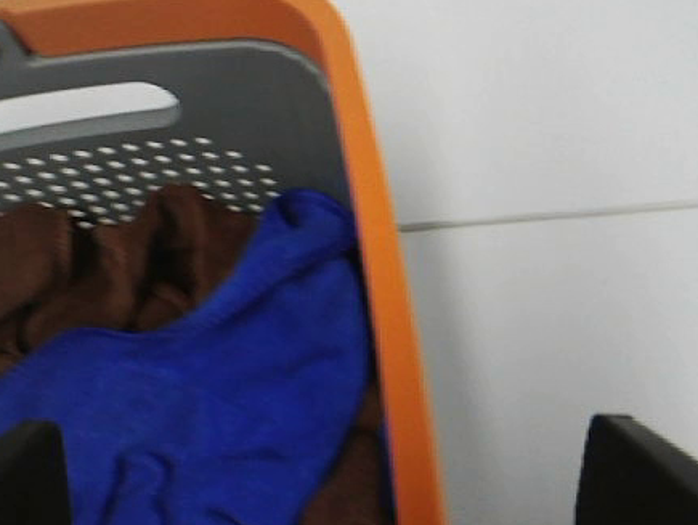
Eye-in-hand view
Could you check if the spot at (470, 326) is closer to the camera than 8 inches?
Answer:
No.
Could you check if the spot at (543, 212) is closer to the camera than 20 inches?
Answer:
Yes.
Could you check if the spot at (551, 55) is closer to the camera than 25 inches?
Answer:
Yes.
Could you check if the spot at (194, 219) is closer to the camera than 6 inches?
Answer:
No.
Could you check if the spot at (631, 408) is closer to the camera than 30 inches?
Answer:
Yes.
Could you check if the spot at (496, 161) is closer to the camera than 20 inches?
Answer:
Yes.
